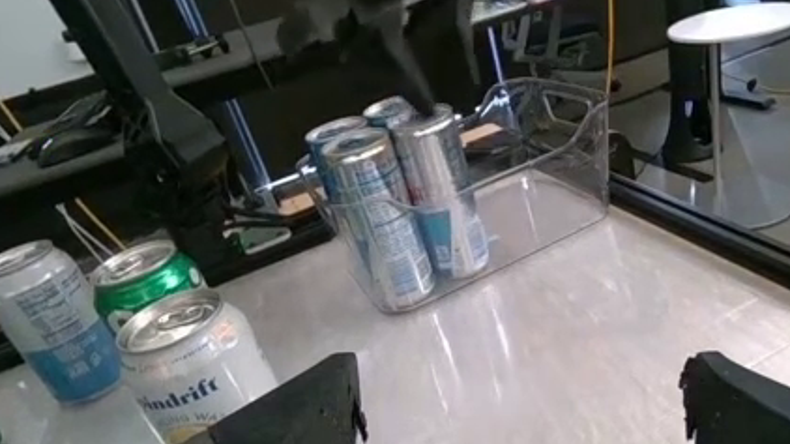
(1) Which is the far one, the green can at [148, 272] or the silver can at [427, 139]?
A: the green can
B: the silver can
Solution: B: the silver can
(2) Looking at this picture, how long is the silver can at [427, 139]?
A: 7.9 inches
B: 12.1 inches
C: 3.4 inches
D: 5.2 inches
Solution: D: 5.2 inches
(3) For a two-finger grasp, how wide is the silver can at [427, 139]?
A: 1.0 inches
B: 1.8 inches
Solution: B: 1.8 inches
